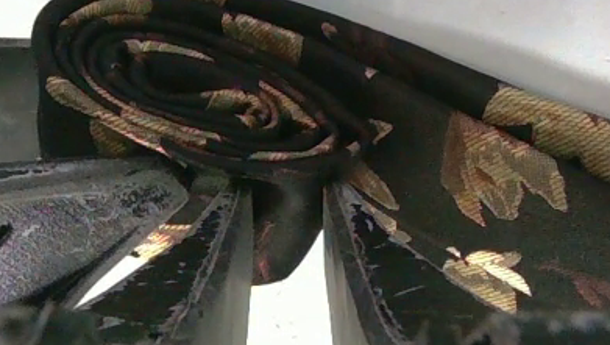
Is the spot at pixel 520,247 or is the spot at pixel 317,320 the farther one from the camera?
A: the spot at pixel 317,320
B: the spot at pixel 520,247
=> A
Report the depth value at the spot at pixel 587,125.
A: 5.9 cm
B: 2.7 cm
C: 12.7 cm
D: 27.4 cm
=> C
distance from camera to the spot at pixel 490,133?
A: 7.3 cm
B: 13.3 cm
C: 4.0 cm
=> B
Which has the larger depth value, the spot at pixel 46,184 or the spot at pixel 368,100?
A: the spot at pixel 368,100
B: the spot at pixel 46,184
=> A
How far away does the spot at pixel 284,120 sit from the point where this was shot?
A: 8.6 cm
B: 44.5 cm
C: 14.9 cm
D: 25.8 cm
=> C
